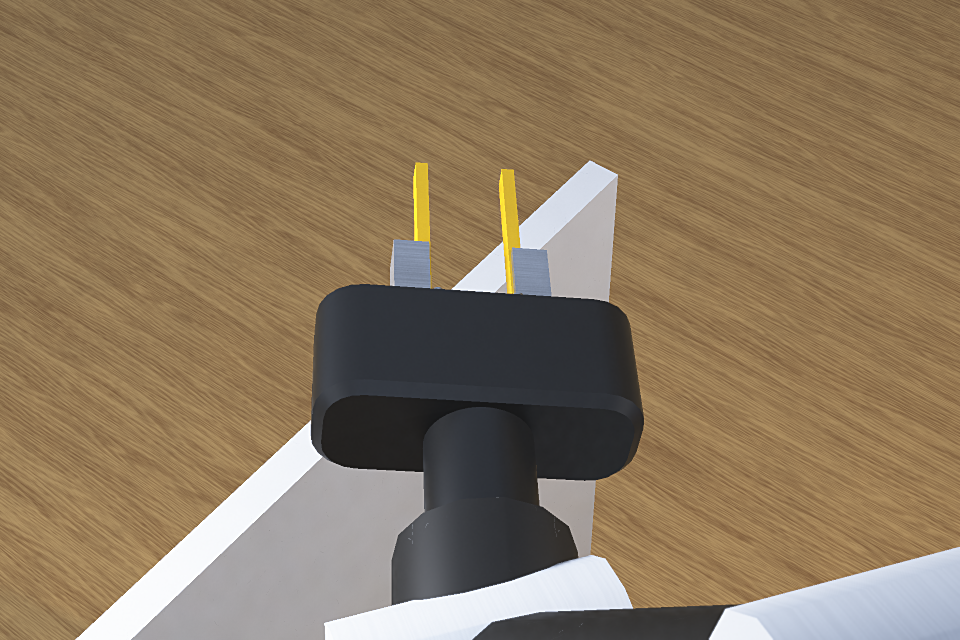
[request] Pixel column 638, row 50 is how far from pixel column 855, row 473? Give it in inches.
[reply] The 3D distance between pixel column 855, row 473 and pixel column 638, row 50 comes to 30.3 in.
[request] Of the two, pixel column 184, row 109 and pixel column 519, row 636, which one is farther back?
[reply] Of pixel column 184, row 109 and pixel column 519, row 636, the one farther from the camera is pixel column 184, row 109.
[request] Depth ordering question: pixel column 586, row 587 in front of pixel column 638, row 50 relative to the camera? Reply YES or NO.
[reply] YES
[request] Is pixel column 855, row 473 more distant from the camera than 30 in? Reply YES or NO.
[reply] YES
